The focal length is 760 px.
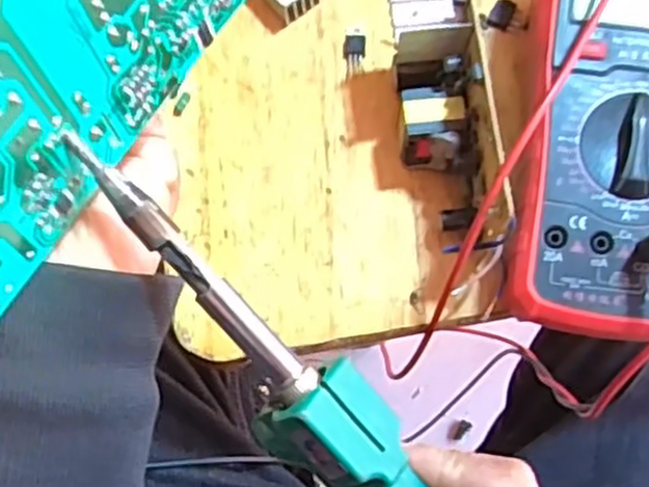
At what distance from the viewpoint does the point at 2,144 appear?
0.670 ft

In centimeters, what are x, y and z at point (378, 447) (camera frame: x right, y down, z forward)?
(1.7, 6.4, 23.3)

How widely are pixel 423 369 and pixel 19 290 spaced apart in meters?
0.685

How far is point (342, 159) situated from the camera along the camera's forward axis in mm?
364

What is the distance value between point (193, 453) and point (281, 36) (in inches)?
8.86

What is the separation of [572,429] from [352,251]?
22.4cm

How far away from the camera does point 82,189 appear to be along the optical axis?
0.767ft

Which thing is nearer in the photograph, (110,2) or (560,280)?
(110,2)

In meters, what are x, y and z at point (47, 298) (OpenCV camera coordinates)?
(-0.081, 0.017, 0.228)

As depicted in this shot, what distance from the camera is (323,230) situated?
35.4 cm

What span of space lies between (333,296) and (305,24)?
138mm

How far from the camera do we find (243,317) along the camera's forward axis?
0.757 feet

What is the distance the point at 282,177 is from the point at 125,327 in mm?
147

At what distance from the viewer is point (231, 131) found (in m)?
0.372

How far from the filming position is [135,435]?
0.244 m

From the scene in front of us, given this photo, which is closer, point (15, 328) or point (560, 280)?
point (15, 328)

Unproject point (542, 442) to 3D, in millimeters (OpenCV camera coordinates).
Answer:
(142, 129, 473)

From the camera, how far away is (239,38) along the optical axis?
0.387 metres

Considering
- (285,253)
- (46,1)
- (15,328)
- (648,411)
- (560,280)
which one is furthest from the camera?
(648,411)

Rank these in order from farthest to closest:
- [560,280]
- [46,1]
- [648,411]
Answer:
[648,411]
[560,280]
[46,1]

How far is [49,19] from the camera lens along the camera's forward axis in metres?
0.204

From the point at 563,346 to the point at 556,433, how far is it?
84 millimetres

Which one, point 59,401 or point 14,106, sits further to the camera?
point 59,401
